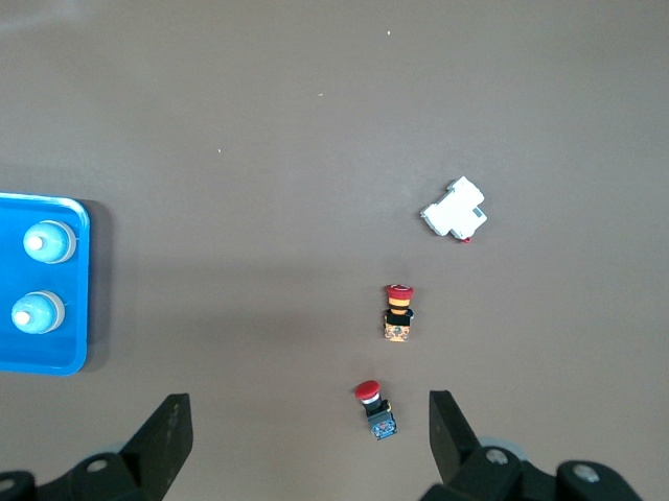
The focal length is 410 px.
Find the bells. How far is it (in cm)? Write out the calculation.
Position in the image: (48, 243)
Opposite edges: (50, 220), (50, 263)
Size in the image = 263 - 220 = 43 px
Real size: about 6.2 cm
Distance from the camera = focal length * real size / size in the image = 410 * 6.2 / 43 = 59.1 cm
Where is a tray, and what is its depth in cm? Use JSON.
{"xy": [16, 356], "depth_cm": 61.0}
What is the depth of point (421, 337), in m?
0.600
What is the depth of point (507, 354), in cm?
59.7
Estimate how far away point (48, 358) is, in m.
0.607
